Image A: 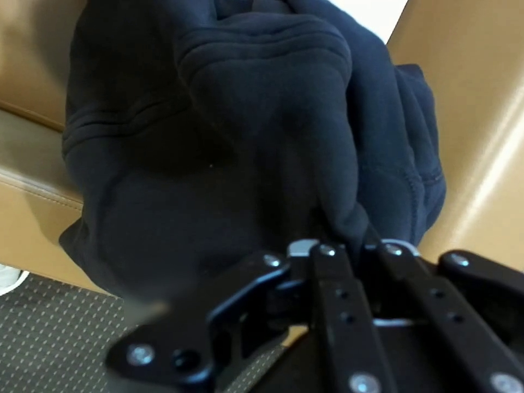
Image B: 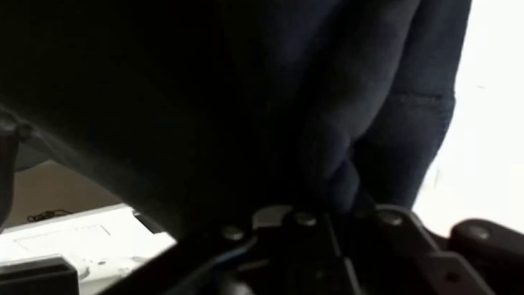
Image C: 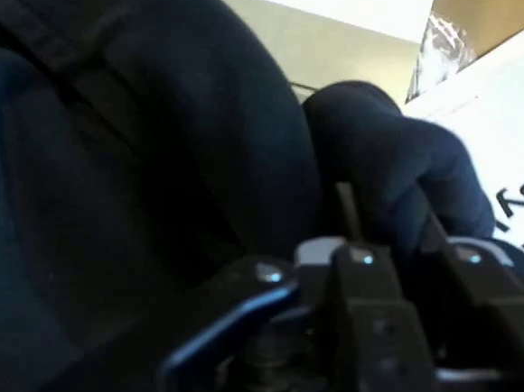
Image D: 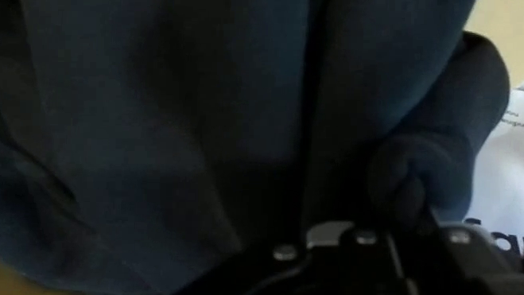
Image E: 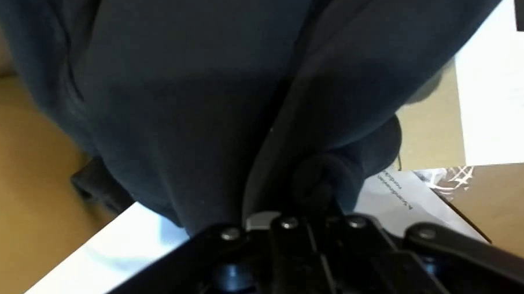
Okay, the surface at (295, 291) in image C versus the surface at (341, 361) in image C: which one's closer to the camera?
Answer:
The surface at (341, 361) in image C.
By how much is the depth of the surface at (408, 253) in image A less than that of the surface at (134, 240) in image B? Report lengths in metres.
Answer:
1.746 m.
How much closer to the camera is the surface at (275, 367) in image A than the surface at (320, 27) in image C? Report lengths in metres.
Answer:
0.349 m.
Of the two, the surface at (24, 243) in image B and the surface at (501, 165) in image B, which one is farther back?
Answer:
The surface at (501, 165) in image B.
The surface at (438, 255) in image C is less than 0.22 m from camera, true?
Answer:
Yes.
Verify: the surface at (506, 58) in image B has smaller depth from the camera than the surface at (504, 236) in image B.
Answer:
No.
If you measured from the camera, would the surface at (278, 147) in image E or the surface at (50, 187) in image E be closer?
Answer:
The surface at (278, 147) in image E.
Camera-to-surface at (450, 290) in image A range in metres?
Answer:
0.099 m.
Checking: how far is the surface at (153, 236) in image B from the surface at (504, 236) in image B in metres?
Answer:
1.829 m.
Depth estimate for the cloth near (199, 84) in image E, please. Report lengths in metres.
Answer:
0.159 m.
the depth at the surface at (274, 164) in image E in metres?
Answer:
0.157 m.
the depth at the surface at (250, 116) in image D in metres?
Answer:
0.160 m.
